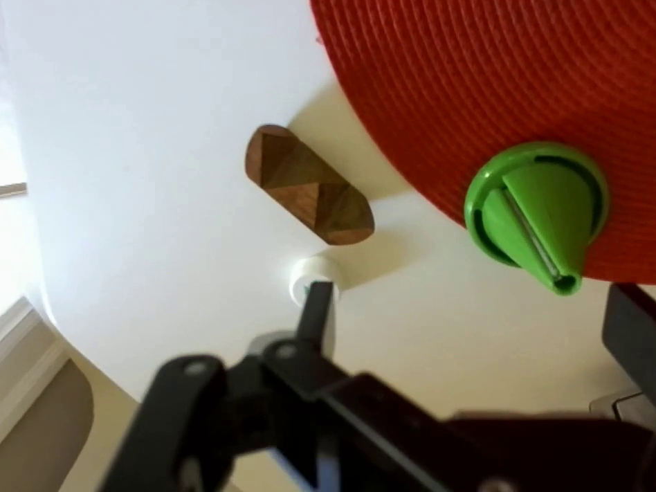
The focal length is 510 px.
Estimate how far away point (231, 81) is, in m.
0.242
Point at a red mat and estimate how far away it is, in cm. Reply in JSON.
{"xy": [625, 83], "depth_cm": 23.0}
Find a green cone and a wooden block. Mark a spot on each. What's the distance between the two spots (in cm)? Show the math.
Green cone: at (550, 211), depth ≈ 21.9 cm
Wooden block: at (310, 185), depth ≈ 24.3 cm
Gap in the image plane ≈ 10.8 cm
Depth gap = 24.3 - 21.9 = 2.4 cm
Straight-line distance = sqrt(gap in the image plane^2 + depth gap^2) = sqrt(10.8^2 + 2.4^2) = 11.1 cm
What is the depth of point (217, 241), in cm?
29.2
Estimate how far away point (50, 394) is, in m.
0.803
